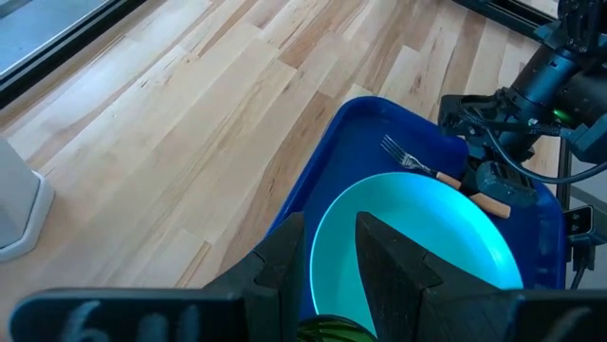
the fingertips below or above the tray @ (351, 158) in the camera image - Below
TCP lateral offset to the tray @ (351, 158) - Right: 54 mm
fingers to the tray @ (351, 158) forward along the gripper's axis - 326 mm
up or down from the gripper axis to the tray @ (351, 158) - Down
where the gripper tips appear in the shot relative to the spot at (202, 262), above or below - Above
